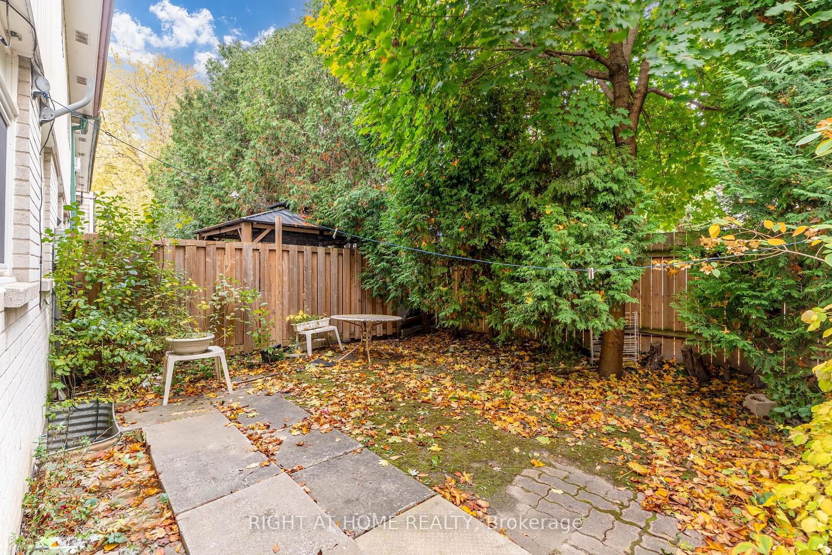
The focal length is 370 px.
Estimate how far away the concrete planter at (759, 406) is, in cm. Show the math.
Opposite edges: (745, 396), (770, 413)
Physical span ≈ 28.2 cm
Span in pixels = √((770 - 745)² + (413 - 396)²) = 30 px
Depth = focal length × physical span / span in pixels = 370 × 28.2 / 30 = 347.8 cm
